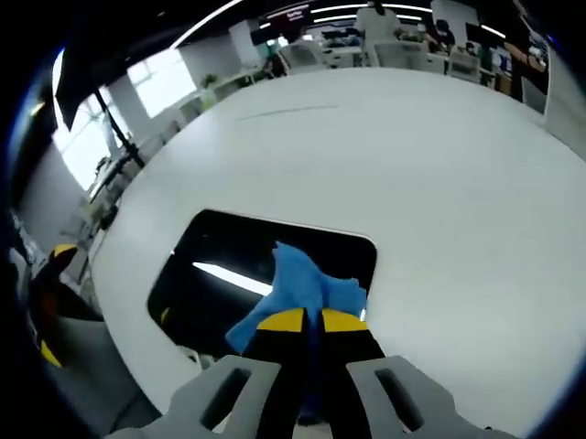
white round table (x, y): (394, 155)
the point at (204, 94) to the point at (352, 166) straight line: 410.5 centimetres
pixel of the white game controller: Not found
